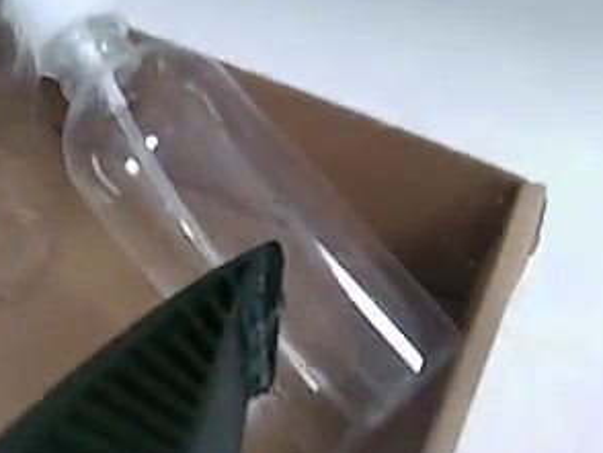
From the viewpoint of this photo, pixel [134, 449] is 0.095 m away.
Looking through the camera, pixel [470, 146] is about 0.280 m away.
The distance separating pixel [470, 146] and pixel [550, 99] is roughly 0.035 m.
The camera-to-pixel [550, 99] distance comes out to 0.292 m.
